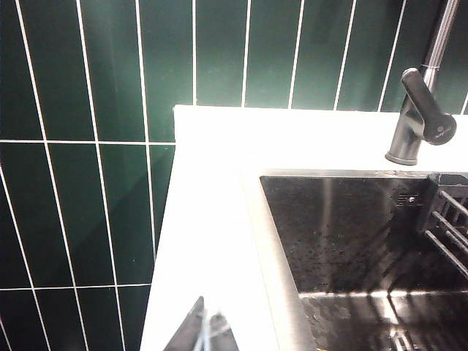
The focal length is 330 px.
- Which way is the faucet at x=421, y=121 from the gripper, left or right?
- Right.
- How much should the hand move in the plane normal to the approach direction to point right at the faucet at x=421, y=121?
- 9.6 inches right; 2.7 inches down.
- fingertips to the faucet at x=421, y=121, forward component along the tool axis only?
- Approximately 14.0 inches.
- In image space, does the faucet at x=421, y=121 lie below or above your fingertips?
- Above.
